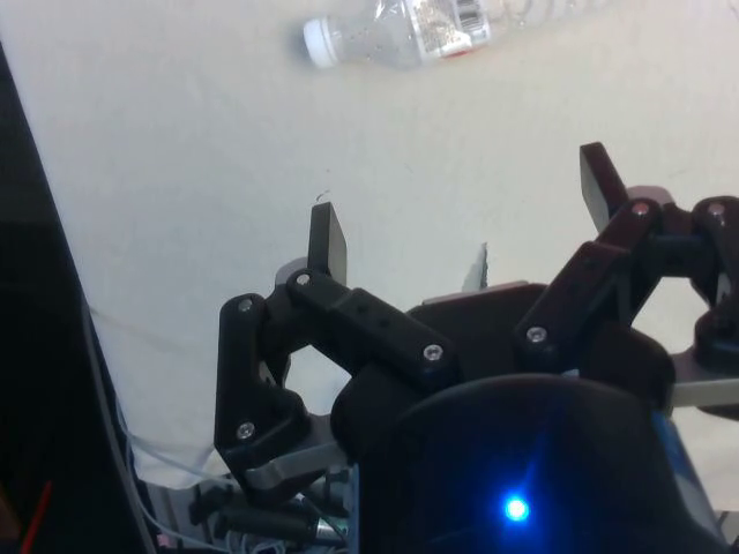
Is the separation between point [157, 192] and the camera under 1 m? Yes.
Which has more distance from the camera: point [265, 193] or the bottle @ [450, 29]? Point [265, 193].
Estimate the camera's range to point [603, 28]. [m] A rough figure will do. 0.52 m.
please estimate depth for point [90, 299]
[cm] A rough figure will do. 68 cm.
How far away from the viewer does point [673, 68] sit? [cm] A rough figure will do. 54 cm.
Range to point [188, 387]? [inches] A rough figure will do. 30 in.
